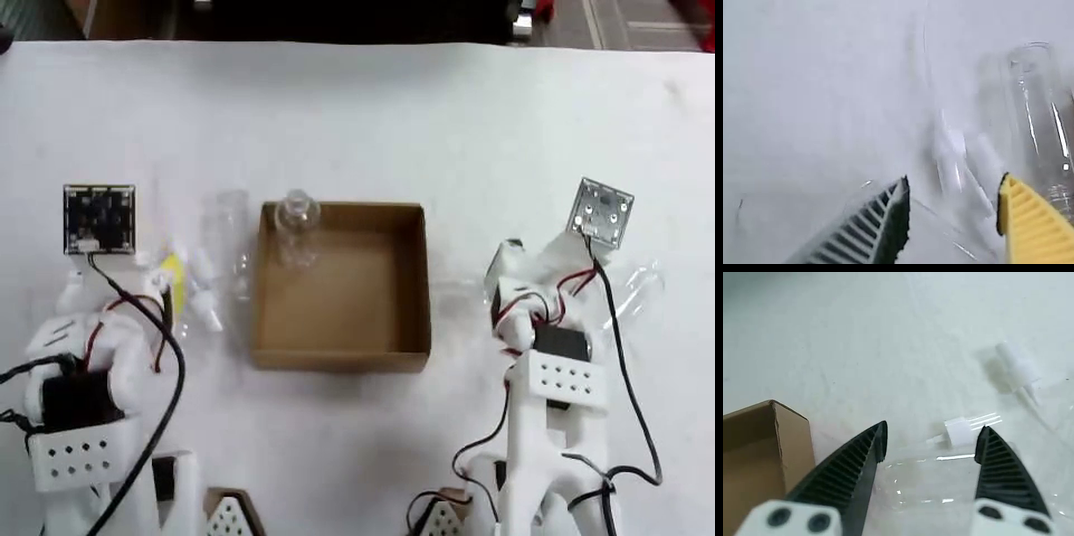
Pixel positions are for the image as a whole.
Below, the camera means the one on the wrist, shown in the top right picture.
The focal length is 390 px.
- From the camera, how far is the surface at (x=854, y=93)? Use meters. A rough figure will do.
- I'd say 0.29 meters.
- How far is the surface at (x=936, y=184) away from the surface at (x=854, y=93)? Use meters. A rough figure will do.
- Looks like 0.09 meters.
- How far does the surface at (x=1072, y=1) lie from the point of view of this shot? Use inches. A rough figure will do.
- It's roughly 11 inches from the lens.
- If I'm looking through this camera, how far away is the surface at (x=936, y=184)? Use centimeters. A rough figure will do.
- Approximately 25 centimeters.
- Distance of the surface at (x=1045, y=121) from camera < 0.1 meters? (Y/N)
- N.
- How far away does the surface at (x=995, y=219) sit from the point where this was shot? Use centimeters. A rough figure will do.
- That's 24 centimeters.
